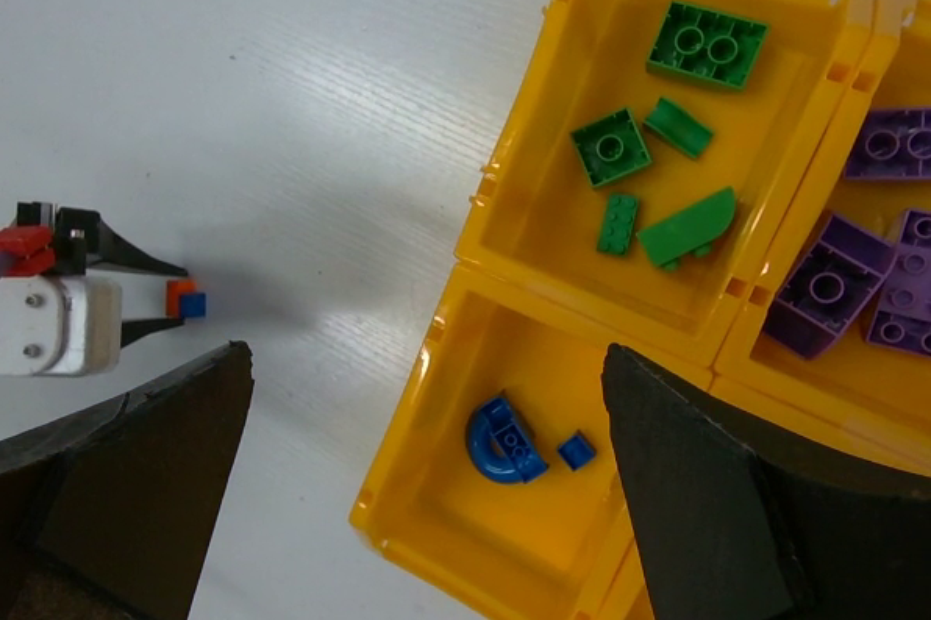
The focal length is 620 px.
[request] If the photo were rotated 360 degrees, which side would the small green plastic brick at [703, 44] end up on, left or right?
1. right 2. left
[reply] 1
[request] Seen from the wrist camera, if a straight sideways move brings the gripper against the small green plastic brick at [703, 44], which side of the small green plastic brick at [703, 44], right or left, gets touched?
1. right 2. left
[reply] 2
